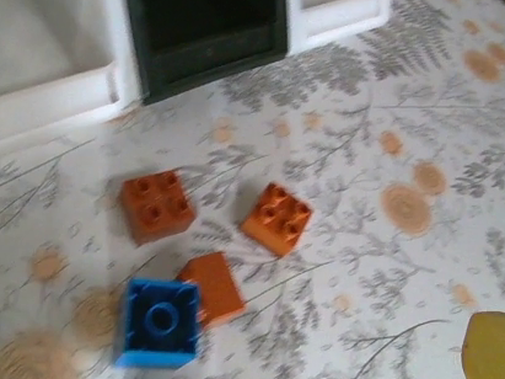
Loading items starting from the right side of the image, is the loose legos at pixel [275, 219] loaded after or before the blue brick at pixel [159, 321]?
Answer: before
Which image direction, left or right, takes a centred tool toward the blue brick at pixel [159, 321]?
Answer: left
